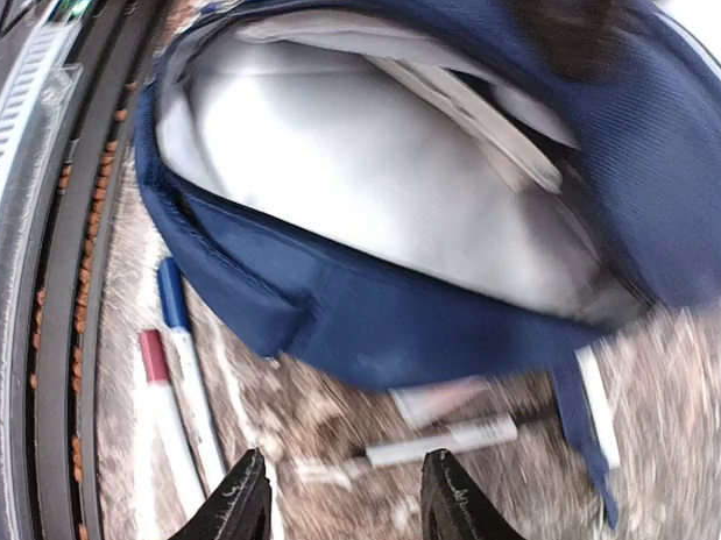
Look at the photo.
- deeper object, point <87, 48> vs point <367, 363>: point <87, 48>
- the bag @ <369, 321> depth value (mm): 164
- camera depth of point <113, 56> (mm): 228
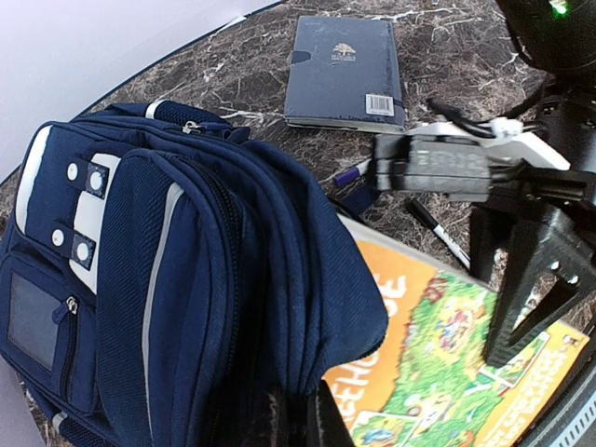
- deeper object, point <213, 211> vs the flat navy hardcover book @ <343, 69>: flat navy hardcover book @ <343, 69>
- point <422, 285> depth value (mm): 135
- camera depth of point <467, 75> (mm): 407
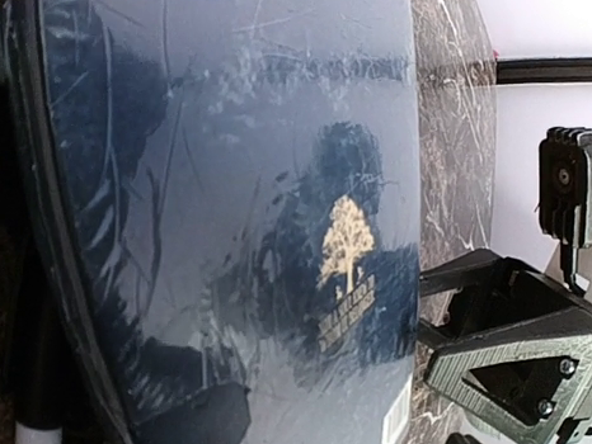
- deeper object, point <455, 90> vs the book @ <252, 209>: point <455, 90>
- point <263, 246> depth value (mm): 80
- camera depth of point <301, 117> (mm): 89
